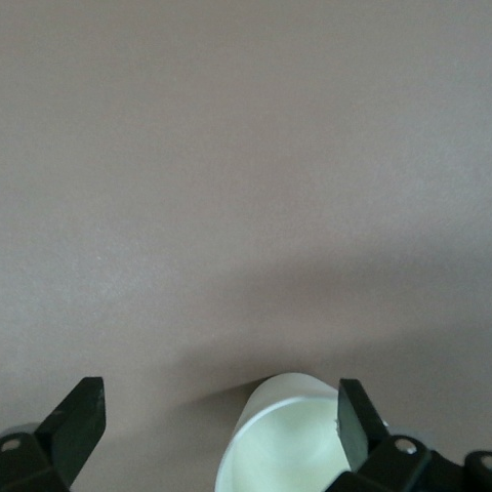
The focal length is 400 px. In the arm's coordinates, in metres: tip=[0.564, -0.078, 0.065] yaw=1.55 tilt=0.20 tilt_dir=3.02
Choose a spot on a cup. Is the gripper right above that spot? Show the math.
Cup: at (283, 440)
Spot straight below the gripper: (226, 369)
Error right in the picture ≈ 0.032 m
Error up in the picture ≈ -0.041 m
Picture right, in the arm's axes = (cos(yaw), sin(yaw)) = (cos(1.55), sin(1.55)) = (0.021, 1.000)
Picture up, in the arm's axes = (-sin(yaw), cos(yaw)) = (-1.000, 0.021)
Move = error right × picture right + error up × picture up = 0.032 × (0.021, 1.000) + (-0.041) × (-1.000, 0.021) = (0.042, 0.031) m
New position = tip + move = (0.564, -0.078) + (0.042, 0.031) = (0.606, -0.047) m
Distance to move = √(0.042² + 0.031²) = 0.052 m
Lined up (within 0.02 m)? 0.052 ≥ 0.02, so no
